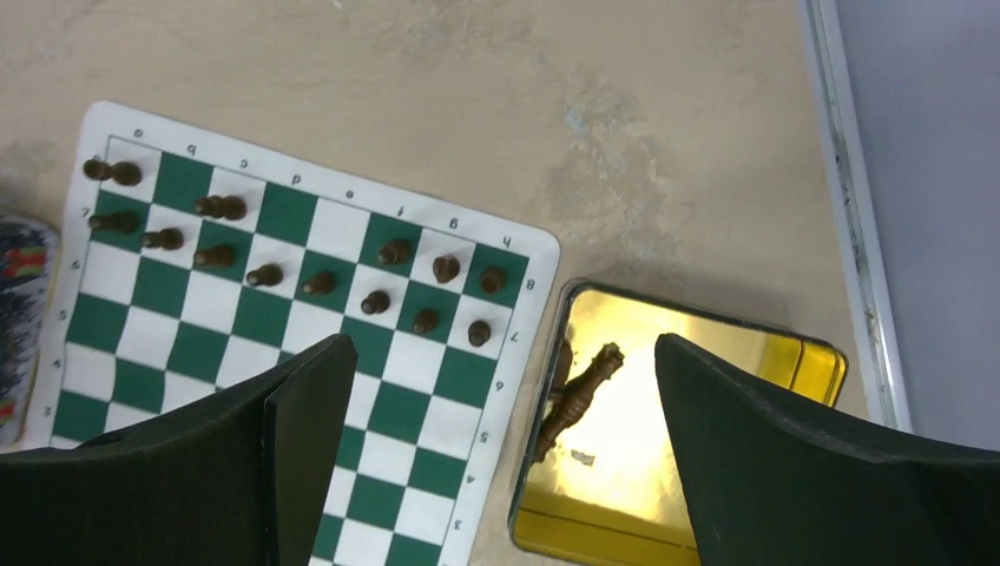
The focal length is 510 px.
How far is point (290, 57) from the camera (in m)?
0.34
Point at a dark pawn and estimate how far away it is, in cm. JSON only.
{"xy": [119, 221], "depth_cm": 33.9}
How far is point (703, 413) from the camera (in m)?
0.11
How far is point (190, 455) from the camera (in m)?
0.07
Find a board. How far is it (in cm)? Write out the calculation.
Location: (160, 329)
Endpoints: (57, 287), (507, 420)
Size in pixels = sqrt((507 - 57)^2 + (420 - 287)^2) = 469 px
Actual size: about 33.0 cm
Distance = focal length * actual size / size in pixels = 510 * 33.0 / 469 = 35.9 cm
